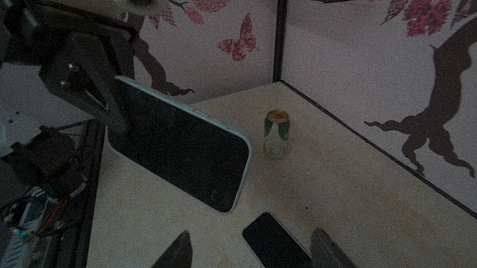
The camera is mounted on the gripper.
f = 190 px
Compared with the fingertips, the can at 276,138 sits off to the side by 5.7 cm to the right.
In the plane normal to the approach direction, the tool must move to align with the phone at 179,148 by 6.5 cm to the left and 0.5 cm up.
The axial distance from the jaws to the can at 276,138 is 34.4 cm.
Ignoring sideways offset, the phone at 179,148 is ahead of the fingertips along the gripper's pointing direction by 8.1 cm.
